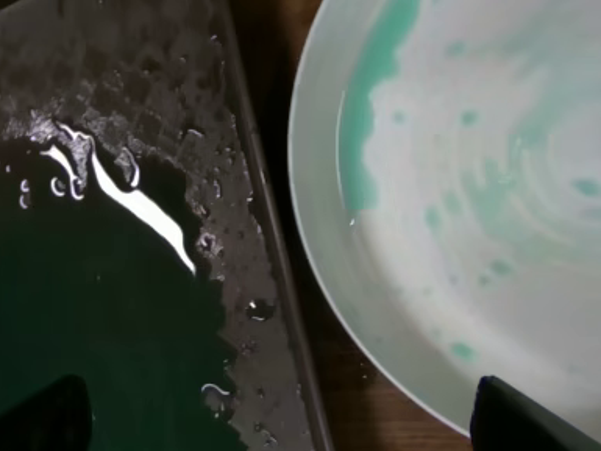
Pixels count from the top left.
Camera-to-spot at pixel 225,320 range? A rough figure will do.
207 mm
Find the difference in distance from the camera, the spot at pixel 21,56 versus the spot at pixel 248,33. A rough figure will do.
32 mm
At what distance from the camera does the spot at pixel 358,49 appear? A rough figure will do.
165 mm
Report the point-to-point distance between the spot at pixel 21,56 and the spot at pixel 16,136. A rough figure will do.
37 mm
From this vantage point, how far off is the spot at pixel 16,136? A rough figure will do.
230 mm
